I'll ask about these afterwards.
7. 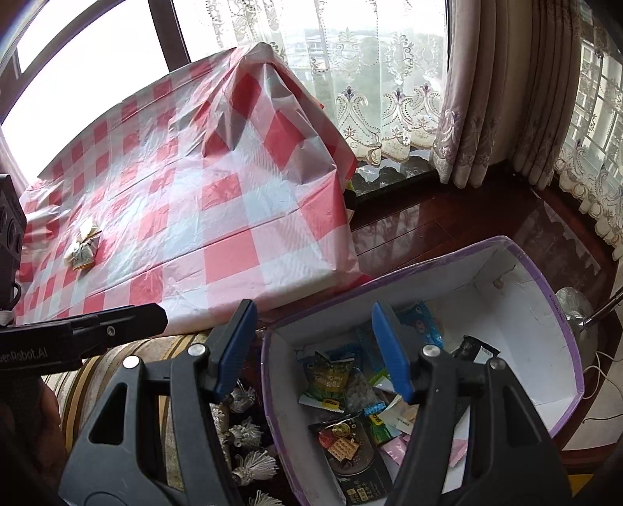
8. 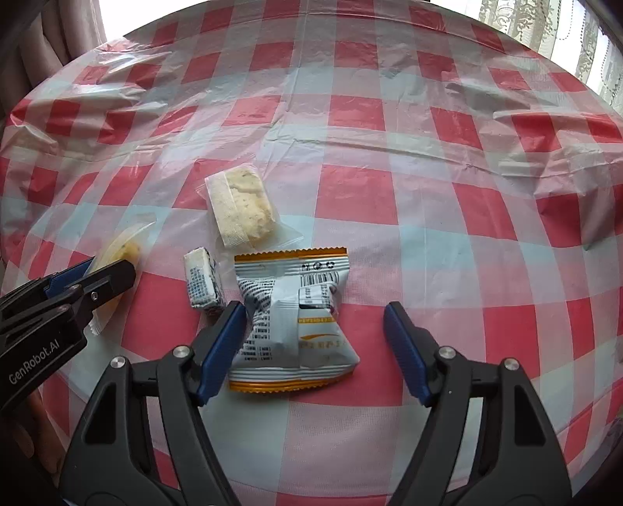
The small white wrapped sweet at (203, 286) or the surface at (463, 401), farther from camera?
small white wrapped sweet at (203, 286)
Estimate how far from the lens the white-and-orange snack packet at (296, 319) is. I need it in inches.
3.7
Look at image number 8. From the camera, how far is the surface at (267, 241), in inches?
5.3
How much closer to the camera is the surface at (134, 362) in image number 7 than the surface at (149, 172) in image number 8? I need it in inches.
5.0
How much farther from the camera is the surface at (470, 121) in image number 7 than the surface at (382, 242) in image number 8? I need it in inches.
22.4
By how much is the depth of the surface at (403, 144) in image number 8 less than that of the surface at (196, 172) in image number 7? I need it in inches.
5.6
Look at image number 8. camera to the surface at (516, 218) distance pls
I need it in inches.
6.2
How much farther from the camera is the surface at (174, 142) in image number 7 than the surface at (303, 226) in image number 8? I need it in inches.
10.1
